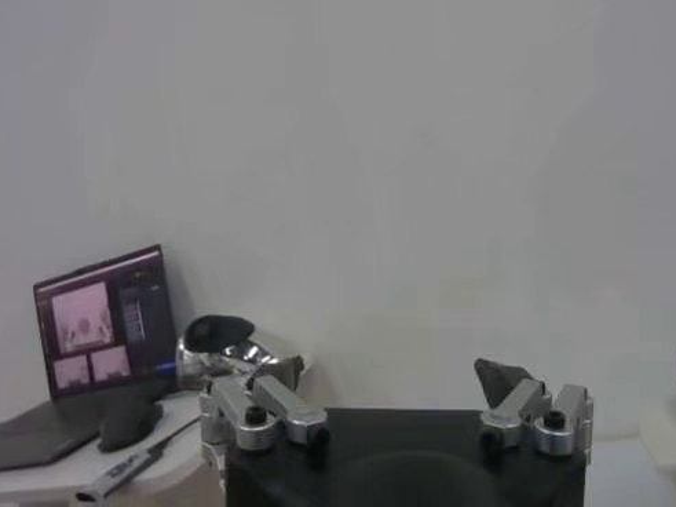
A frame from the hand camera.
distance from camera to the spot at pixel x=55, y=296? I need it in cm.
Maybe 101.2 cm.
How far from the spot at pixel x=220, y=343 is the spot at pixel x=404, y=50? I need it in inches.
Close to 21.5 in.
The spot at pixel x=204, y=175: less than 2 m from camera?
Yes.
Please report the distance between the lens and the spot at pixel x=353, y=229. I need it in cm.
It's 74.3 cm away.
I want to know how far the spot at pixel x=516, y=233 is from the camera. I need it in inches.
It's roughly 25.2 in from the lens.
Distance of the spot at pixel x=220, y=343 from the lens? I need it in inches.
I'd say 29.8 in.
